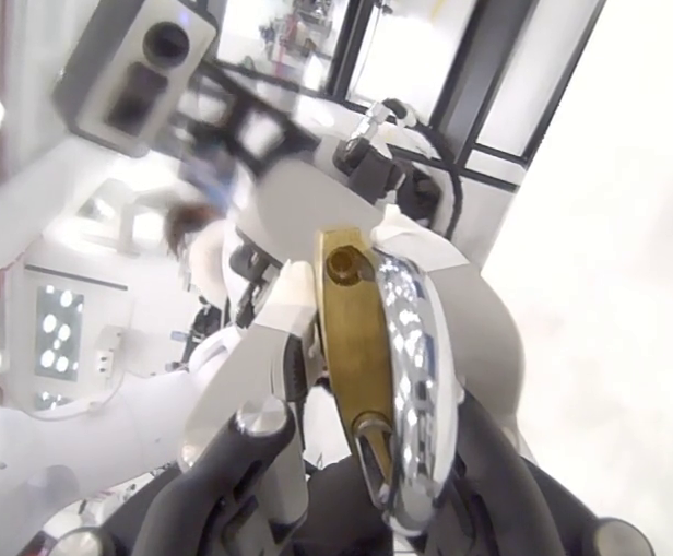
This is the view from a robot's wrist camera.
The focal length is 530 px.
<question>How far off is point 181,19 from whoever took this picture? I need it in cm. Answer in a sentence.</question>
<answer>The estimated depth of point 181,19 from the camera is 20.3 cm.</answer>
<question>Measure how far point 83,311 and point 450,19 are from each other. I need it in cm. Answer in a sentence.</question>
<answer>The actual distance between point 83,311 and point 450,19 is close to 461.2 cm.</answer>
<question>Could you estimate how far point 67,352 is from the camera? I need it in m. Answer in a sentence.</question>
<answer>In camera coordinates, point 67,352 has a depth of 5.543 m.</answer>
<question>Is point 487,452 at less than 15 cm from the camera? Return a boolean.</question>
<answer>True</answer>
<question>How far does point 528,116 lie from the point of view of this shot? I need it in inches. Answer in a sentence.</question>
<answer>From where the picture was taken, point 528,116 is about 65.7 in away.</answer>
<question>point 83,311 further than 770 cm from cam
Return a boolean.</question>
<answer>False</answer>
